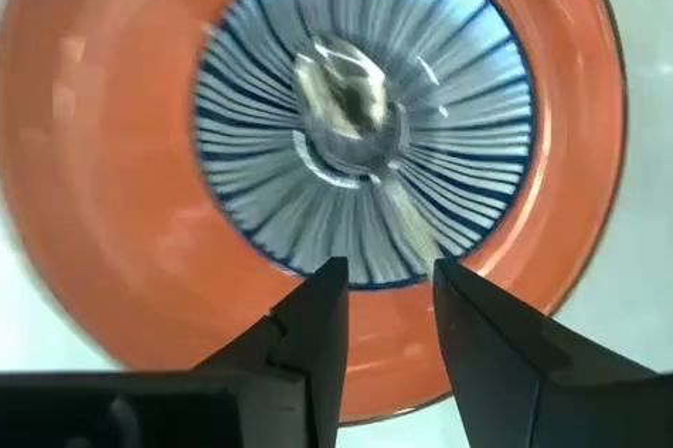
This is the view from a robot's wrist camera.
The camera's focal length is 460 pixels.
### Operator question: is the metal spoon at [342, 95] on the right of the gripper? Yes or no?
no

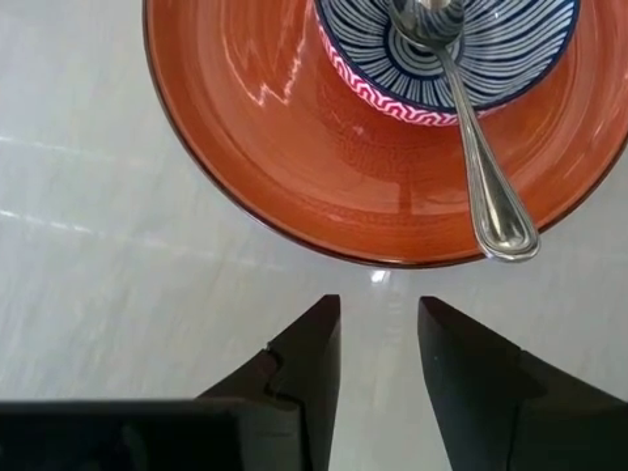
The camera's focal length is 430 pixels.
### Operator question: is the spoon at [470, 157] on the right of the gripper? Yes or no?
yes

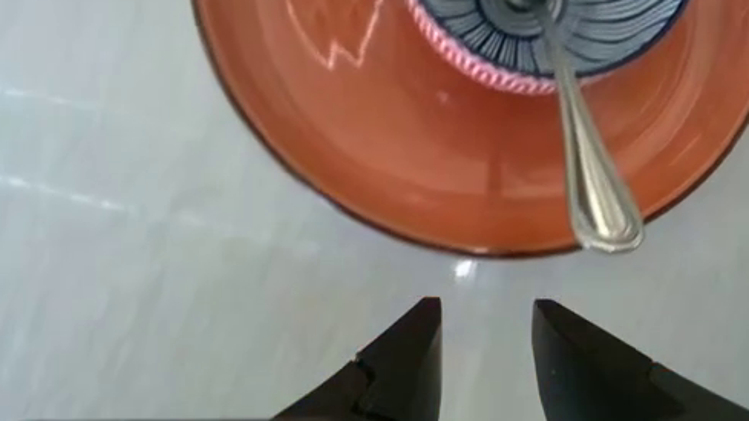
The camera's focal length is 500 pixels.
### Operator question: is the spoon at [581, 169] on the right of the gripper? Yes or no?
yes

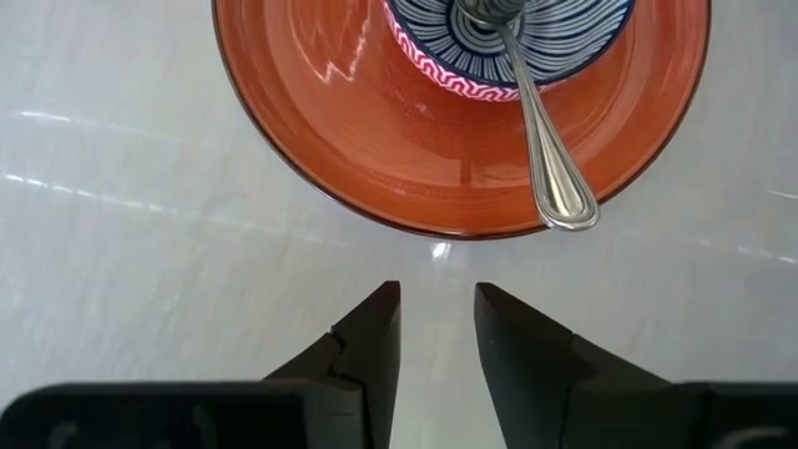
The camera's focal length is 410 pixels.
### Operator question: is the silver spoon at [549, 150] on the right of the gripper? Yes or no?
yes

